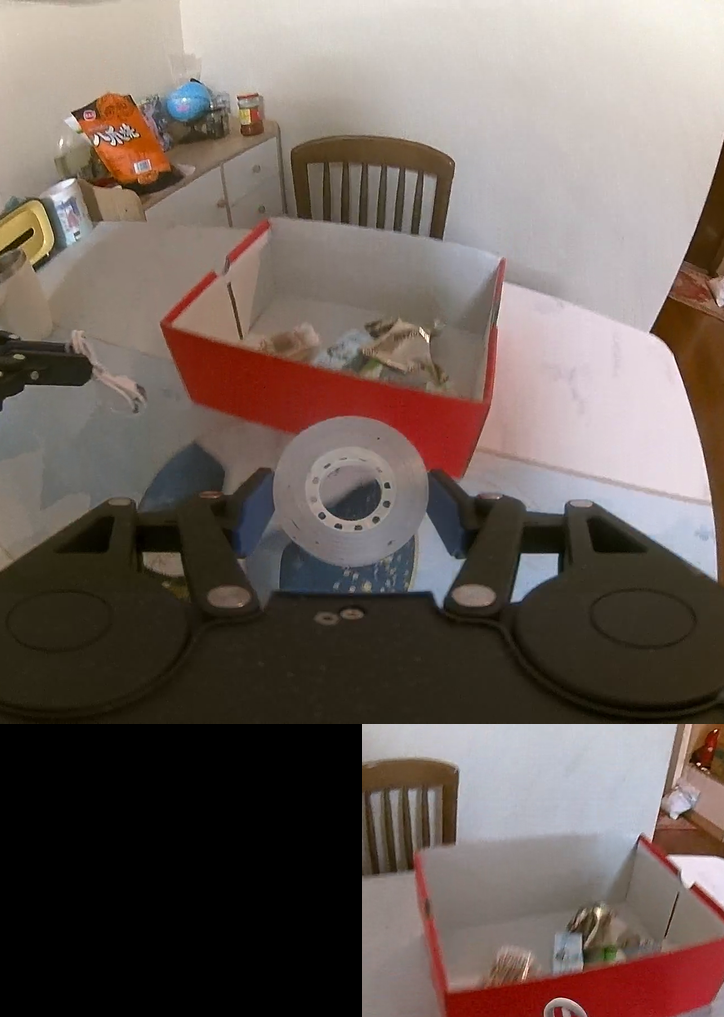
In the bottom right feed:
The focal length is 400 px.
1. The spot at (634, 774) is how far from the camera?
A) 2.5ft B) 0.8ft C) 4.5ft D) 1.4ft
C
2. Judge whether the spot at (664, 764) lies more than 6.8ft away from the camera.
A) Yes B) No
B
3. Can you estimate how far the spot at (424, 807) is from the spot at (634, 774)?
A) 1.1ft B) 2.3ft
B
